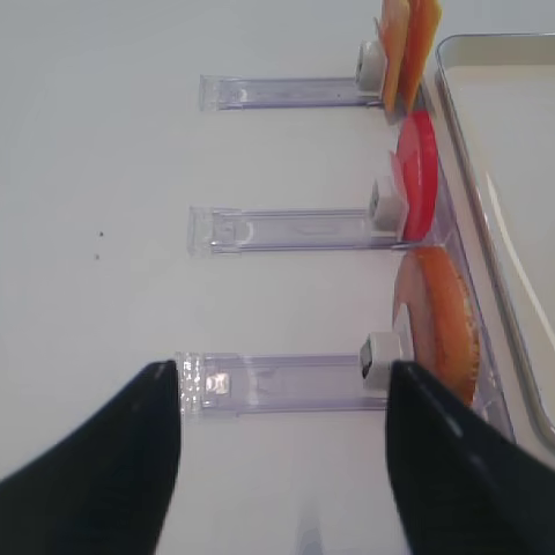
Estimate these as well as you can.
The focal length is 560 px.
fingertips to the tomato slice	25.1 centimeters
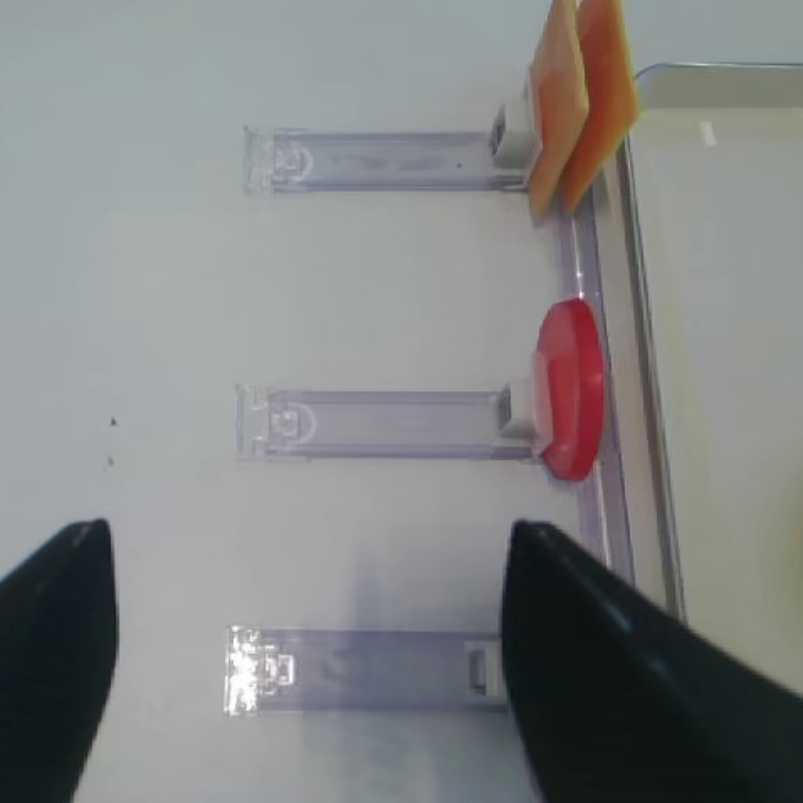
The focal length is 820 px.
fingertips to the slice seen at x=602, y=37	34.3 centimeters
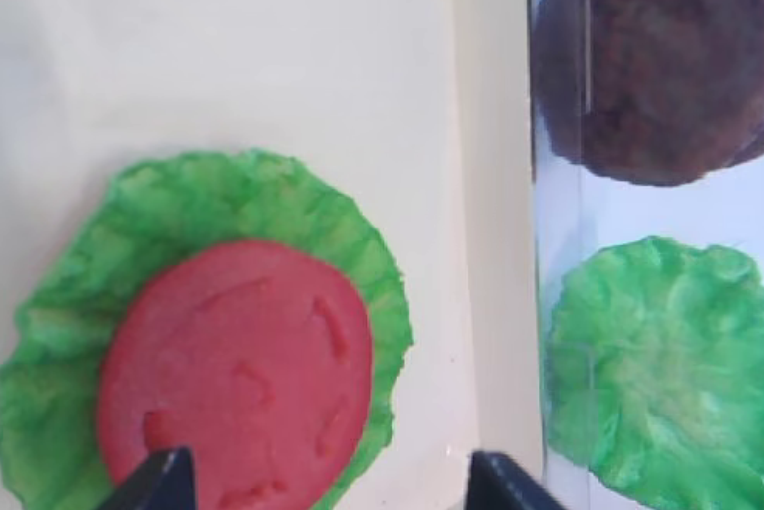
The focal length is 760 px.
fingertips to the slice seen at x=237, y=361	7.2 centimeters
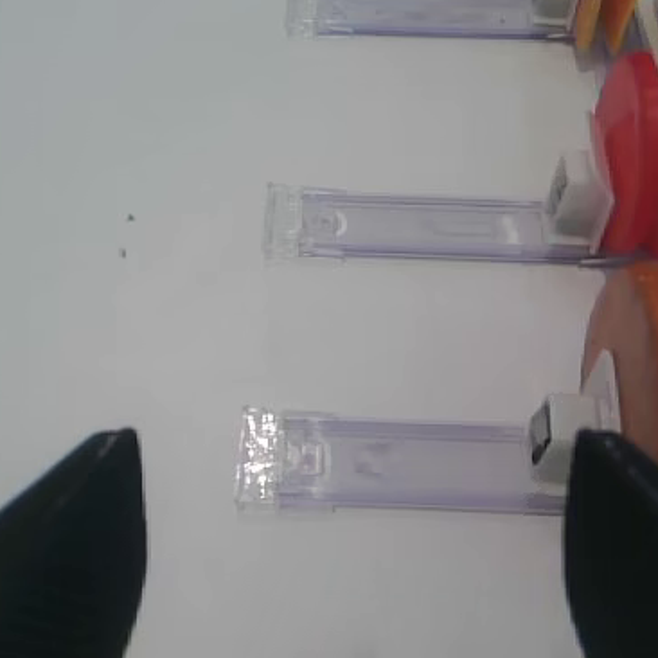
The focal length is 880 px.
fingertips to the tomato slice seen at x=631, y=103	26.0 centimeters
